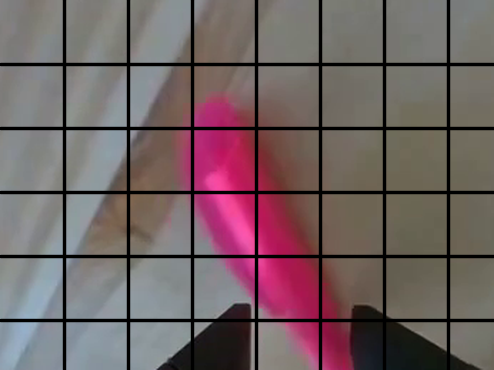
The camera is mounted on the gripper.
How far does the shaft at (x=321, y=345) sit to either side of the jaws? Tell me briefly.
0.004 meters to the right or so.
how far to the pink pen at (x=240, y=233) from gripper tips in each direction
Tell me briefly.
It needs 0.016 meters to the left, 0.023 meters up and 0.003 meters forward.
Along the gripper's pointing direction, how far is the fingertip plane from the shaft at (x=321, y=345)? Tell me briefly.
0.008 meters along the approach axis.
